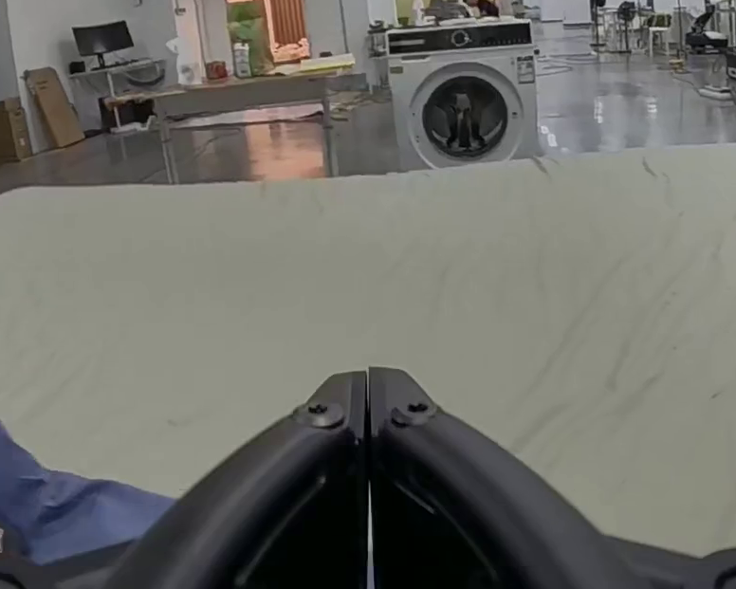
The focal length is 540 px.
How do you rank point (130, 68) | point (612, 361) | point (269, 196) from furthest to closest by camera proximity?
point (130, 68)
point (269, 196)
point (612, 361)

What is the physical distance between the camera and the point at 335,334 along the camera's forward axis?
0.606 meters

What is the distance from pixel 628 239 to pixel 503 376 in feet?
1.122

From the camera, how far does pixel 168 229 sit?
963 mm

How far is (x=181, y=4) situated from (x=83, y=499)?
23.160 ft

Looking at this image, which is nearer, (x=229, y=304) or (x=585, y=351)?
(x=585, y=351)

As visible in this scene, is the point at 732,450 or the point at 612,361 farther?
the point at 612,361

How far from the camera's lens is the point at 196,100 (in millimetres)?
1934

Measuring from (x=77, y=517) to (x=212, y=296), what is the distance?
380mm

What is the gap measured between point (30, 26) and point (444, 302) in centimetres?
597.0

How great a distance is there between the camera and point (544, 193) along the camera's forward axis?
2.944ft

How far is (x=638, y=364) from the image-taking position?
47.9 centimetres

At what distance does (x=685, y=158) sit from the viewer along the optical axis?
0.962m

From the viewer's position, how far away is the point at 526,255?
0.708 meters

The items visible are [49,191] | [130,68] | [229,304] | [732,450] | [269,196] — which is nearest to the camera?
[732,450]

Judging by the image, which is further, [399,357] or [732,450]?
[399,357]

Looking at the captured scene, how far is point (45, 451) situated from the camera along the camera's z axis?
1.479 feet

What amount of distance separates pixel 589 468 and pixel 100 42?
638.4 cm

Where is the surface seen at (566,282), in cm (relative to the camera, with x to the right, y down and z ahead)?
(24.1, -0.7, 63.5)

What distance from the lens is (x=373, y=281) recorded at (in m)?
0.707

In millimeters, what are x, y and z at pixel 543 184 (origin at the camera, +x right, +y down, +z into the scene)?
(326, -193, 947)

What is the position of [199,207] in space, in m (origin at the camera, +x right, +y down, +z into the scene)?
(-0.345, -0.167, 1.059)

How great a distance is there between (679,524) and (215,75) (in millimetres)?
2206
